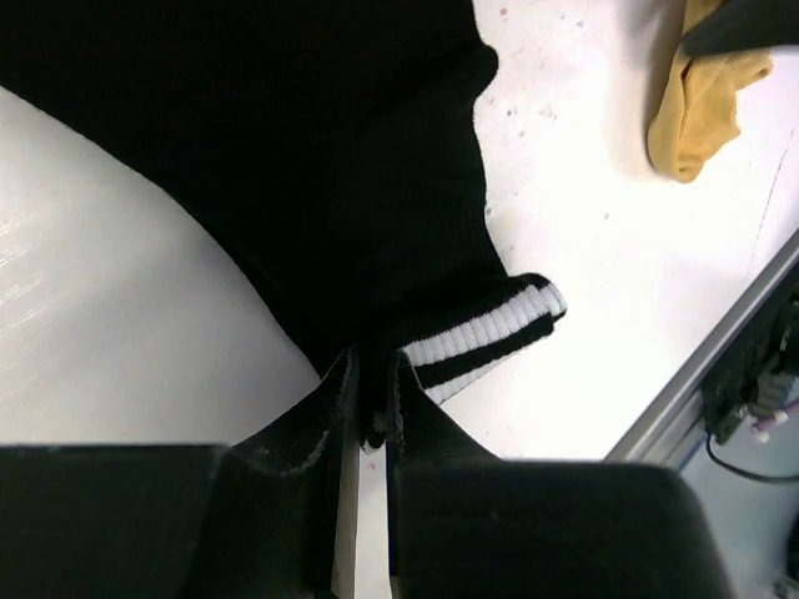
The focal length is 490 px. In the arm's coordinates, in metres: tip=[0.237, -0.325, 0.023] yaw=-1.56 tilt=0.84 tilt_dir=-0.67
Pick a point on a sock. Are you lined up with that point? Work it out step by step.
Sock: pixel (312, 150)
Going straight down, the gripper lands at: (355, 347)
Offset right in the image: about -0.015 m
Offset up in the image: about 0.061 m
Image right, in the arm's axes = (cos(yaw), sin(yaw)) = (cos(-1.56), sin(-1.56)) = (0.011, -1.000)
Image up, in the arm's axes = (-sin(yaw), cos(yaw)) = (1.000, 0.011)
Move = offset right * image right + offset up * image up = -0.015 * (0.011, -1.000) + 0.061 * (1.000, 0.011) = (0.061, 0.016) m
Goal = tip + move = (0.237, -0.325) + (0.061, 0.016) = (0.298, -0.309) m
Length of the move = sqrt(0.061^2 + 0.016^2) = 0.063 m
Lined up (within 0.02 m)? 0.063 >= 0.02, so no
